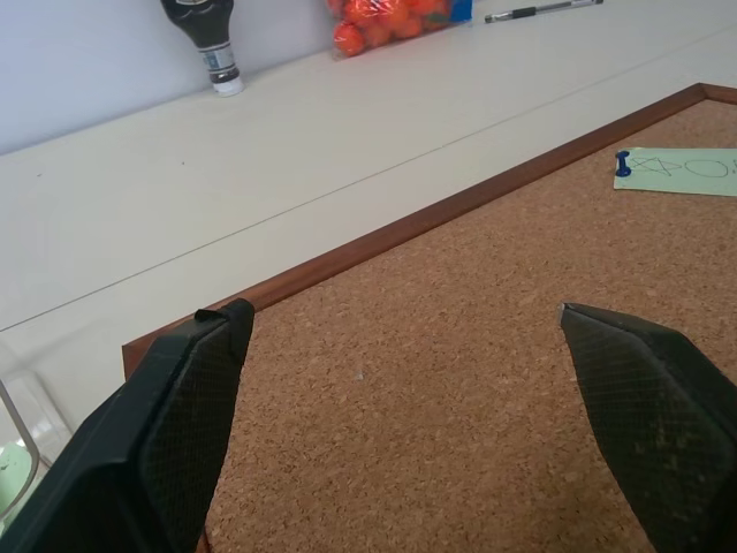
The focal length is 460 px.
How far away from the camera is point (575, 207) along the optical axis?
9.05 inches

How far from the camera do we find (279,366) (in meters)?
0.185

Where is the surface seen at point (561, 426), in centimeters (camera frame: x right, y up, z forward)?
(6.1, -4.5, 14.2)

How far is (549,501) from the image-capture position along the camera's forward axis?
0.126 metres

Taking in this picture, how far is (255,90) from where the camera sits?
552 mm

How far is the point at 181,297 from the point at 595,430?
222 millimetres

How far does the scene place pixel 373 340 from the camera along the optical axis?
18.6cm

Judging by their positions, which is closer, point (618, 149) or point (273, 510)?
point (273, 510)

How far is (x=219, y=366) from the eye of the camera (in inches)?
3.27

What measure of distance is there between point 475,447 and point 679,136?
24.0 centimetres

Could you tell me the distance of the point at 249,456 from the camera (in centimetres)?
15.6

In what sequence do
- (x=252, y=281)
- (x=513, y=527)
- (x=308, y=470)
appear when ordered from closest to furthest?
(x=513, y=527) < (x=308, y=470) < (x=252, y=281)

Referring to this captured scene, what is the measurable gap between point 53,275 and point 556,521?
0.322m

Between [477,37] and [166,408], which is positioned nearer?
[166,408]

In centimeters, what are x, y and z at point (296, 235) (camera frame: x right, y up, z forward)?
(-4.3, 2.9, 28.2)

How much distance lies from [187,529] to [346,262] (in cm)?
17.0

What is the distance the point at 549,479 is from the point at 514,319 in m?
0.065

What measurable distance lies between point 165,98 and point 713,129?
582 millimetres

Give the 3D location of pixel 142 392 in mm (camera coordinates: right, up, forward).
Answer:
(-32, -16, 65)

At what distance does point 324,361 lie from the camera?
18.3cm

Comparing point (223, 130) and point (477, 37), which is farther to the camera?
point (477, 37)

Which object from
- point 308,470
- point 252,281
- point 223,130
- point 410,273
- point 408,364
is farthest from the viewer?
point 223,130

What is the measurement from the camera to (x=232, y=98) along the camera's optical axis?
543 mm
